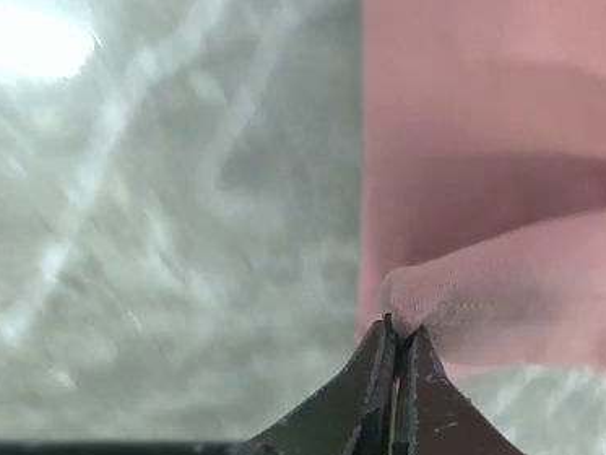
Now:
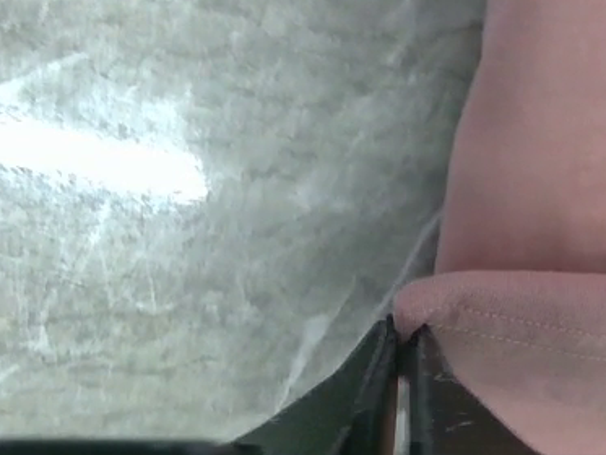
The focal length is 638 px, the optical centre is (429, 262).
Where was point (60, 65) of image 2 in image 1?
out of view
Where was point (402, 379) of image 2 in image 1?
on the gripper
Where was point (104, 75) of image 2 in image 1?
out of view
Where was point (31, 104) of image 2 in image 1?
out of view
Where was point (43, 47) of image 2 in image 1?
out of view
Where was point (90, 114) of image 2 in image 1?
out of view
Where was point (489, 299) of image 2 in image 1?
moved
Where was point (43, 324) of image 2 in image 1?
out of view
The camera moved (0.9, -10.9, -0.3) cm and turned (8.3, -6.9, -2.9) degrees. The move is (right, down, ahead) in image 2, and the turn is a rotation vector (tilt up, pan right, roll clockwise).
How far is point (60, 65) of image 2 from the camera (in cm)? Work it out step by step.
Match in image 1: out of view, so can't triangulate
Estimated depth ~ 13.4 cm
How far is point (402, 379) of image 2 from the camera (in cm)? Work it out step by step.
Match in image 1: it moves with the camera, so can't triangulate
Estimated depth ~ 10.7 cm
